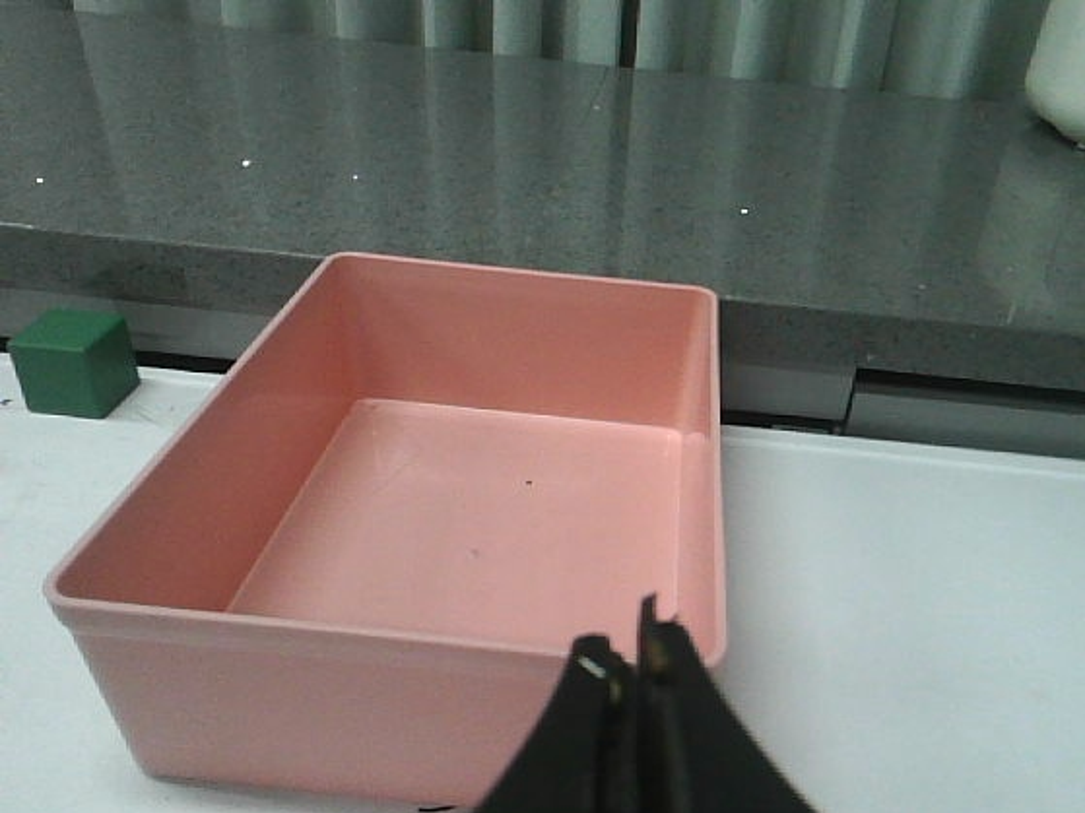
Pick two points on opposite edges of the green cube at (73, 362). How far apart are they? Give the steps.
Physical span: about 6.4 cm
Opposite edges: (69, 413), (78, 311)
Apparent span = sqrt((78 - 69)^2 + (413 - 311)^2) = 102 px
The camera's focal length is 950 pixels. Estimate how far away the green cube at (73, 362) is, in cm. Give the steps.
Depth = focal length * physical span / apparent span = 950 * 6.4 / 102 = 59.6 cm
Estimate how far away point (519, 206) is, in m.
0.708
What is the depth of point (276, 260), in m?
0.602
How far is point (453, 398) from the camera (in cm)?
62.9
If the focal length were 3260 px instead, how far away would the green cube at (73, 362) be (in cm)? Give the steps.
Depth = focal length * physical span / apparent span = 3260 * 6.4 / 102 = 204.5 cm
